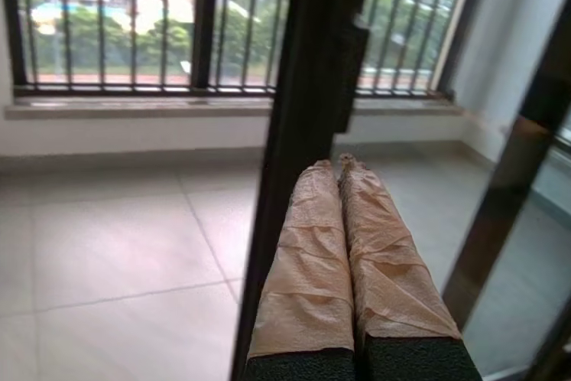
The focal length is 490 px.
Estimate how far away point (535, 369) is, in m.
1.303
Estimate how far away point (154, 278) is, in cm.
169.8
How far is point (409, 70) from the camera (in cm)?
273.2
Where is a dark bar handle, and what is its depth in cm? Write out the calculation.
Position in the image: (352, 41)
Endpoints: (334, 129), (358, 17)
Span in pixels = √((358 - 334)² + (129 - 17)²) = 115 px
Physical span ≈ 12.8 cm
Depth = focal length × physical span / span in pixels = 490 × 12.8 / 115 = 54.5 cm
